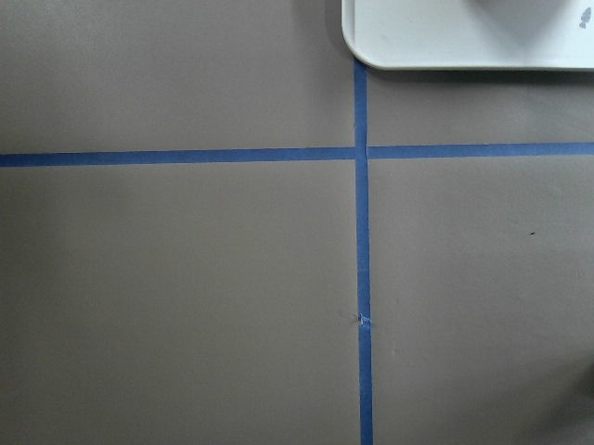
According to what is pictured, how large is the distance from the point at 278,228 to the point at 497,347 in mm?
201

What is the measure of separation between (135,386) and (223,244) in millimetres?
134

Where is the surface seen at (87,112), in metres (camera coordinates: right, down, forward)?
(-0.164, -0.088, 0.336)

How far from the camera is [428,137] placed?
0.341 m

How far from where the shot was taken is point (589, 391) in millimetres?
351

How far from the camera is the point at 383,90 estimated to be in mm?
339

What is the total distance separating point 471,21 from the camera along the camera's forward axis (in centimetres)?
33.4

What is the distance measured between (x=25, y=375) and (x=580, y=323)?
449mm

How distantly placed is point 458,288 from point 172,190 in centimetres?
24.0

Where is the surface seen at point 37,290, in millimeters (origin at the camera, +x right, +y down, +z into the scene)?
(-205, 52, 341)

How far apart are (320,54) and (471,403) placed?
30.5 cm

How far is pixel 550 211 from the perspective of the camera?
345 millimetres

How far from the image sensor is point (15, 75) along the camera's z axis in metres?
0.334

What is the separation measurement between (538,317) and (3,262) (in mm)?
430

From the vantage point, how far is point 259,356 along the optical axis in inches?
13.61

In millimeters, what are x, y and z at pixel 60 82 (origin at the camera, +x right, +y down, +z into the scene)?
(-184, -111, 335)

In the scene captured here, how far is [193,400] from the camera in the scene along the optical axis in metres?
0.346

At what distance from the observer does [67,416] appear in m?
0.345
